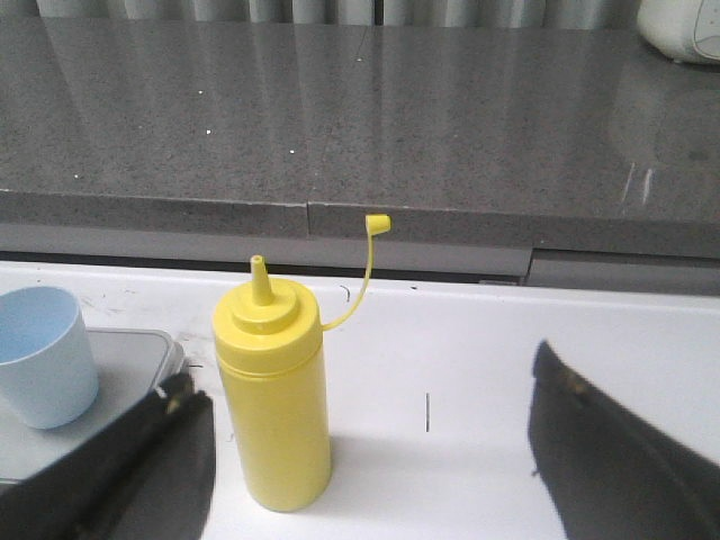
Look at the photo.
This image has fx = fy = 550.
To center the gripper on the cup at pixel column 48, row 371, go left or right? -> left
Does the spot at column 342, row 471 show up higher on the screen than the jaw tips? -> no
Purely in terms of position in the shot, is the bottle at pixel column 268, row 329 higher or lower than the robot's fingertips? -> higher
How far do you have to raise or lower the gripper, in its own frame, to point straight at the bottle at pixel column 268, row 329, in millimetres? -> 68 millimetres down
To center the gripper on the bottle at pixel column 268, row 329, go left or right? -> left
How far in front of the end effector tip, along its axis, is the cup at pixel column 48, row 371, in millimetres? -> 207 millimetres
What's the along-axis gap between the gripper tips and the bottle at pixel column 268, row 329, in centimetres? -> 16.4 centimetres
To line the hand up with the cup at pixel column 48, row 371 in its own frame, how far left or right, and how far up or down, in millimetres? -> 199 millimetres left and 121 millimetres down
